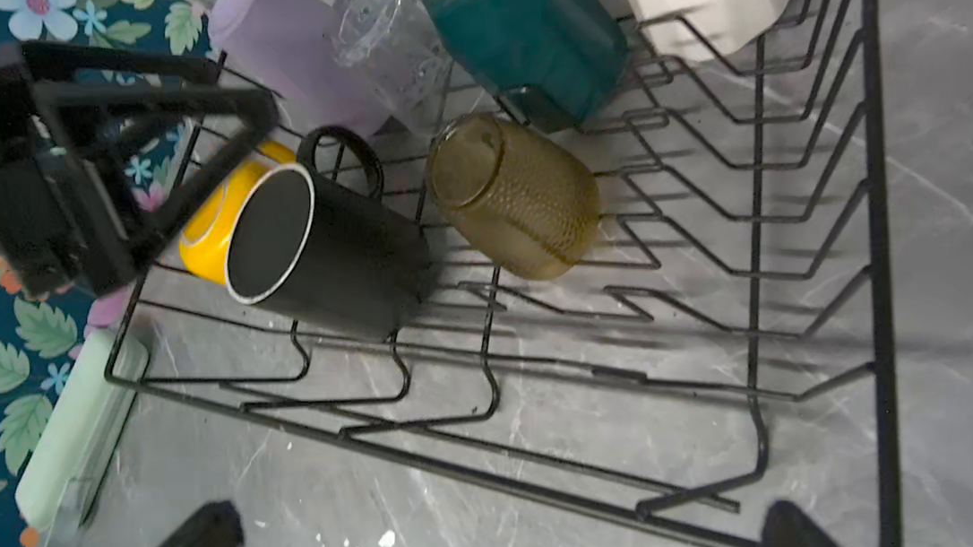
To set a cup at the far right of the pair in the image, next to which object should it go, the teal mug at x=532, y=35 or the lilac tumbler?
the teal mug
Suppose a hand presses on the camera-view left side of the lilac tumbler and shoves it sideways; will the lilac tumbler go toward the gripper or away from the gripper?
toward the gripper
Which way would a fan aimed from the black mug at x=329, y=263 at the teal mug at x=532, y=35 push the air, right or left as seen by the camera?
right
